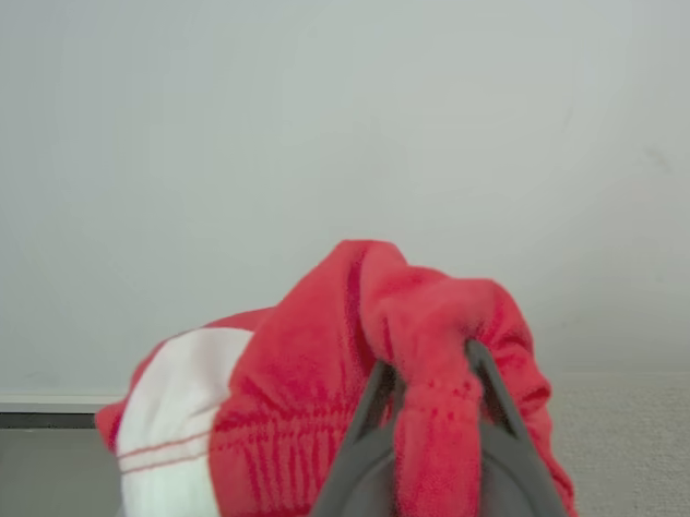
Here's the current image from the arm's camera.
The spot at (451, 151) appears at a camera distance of 21.5 inches.
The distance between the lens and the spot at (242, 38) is 20.2 inches.
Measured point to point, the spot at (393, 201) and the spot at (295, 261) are 5.5 inches apart.
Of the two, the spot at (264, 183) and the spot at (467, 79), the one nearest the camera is the spot at (467, 79).
